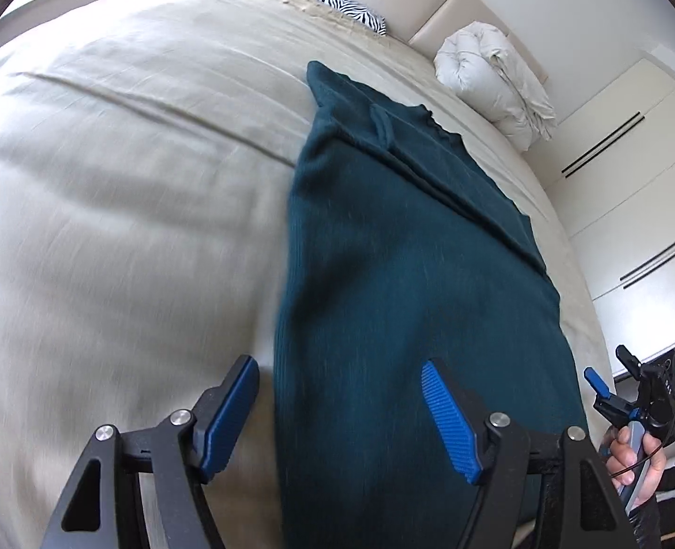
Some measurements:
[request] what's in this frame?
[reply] A dark teal garment lies partly folded on a beige-covered bed, with gripper jaws in front, a bundled white duvet and pale cabinets behind, and a hand holding another gripper at the right.
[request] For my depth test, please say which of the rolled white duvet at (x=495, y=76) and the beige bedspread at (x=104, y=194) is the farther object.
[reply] The rolled white duvet.
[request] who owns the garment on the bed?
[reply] Can't tell from the photo.
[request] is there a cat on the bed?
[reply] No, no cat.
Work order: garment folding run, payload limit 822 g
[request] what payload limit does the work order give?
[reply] 822 g
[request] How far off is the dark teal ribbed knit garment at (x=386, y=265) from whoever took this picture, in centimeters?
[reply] 18.6 cm.
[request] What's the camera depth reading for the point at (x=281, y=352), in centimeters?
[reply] 11.9 cm.
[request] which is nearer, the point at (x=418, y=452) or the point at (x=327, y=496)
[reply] The point at (x=327, y=496).
